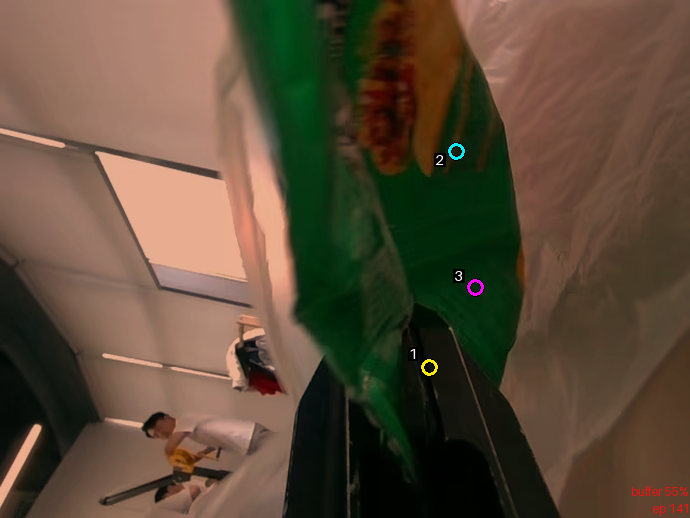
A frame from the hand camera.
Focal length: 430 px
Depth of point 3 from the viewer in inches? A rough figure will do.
5 inches
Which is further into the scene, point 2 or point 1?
Point 2
